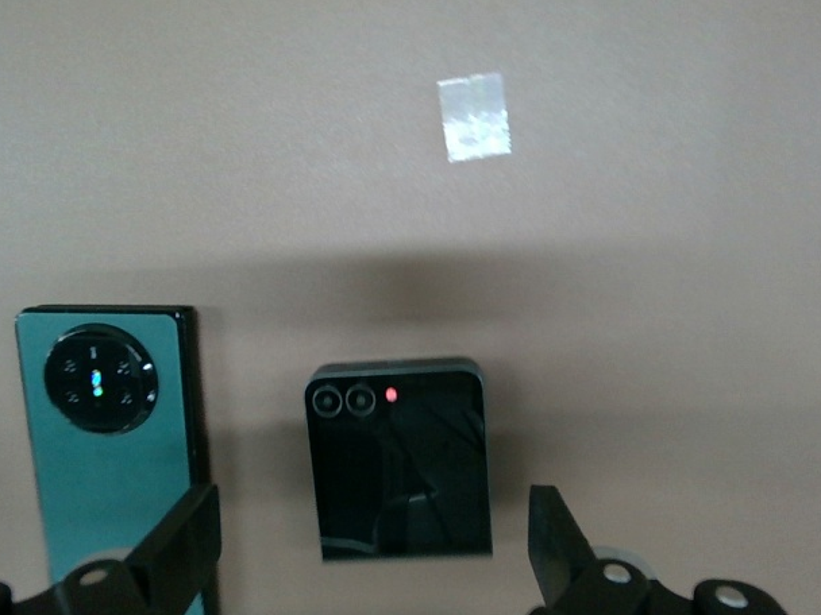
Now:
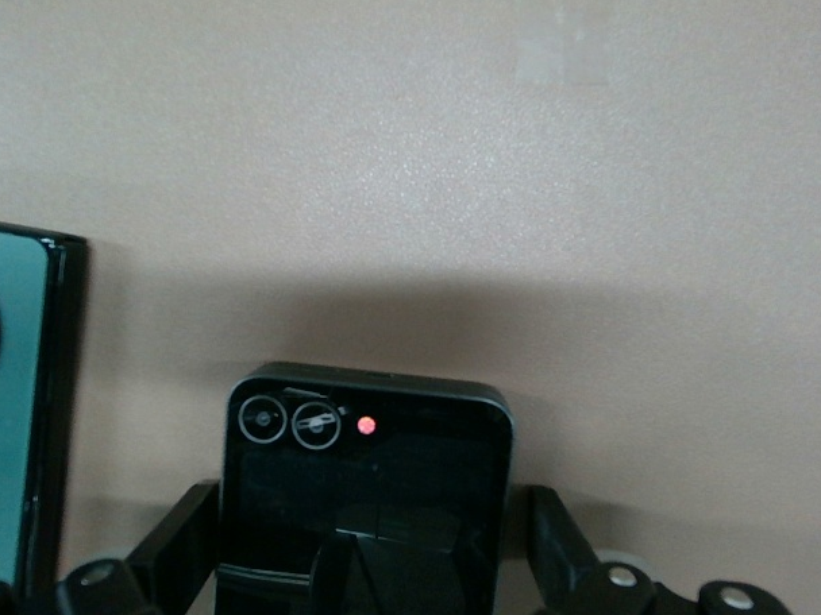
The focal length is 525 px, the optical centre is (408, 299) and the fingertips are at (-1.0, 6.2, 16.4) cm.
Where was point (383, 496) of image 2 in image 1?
[410, 442]
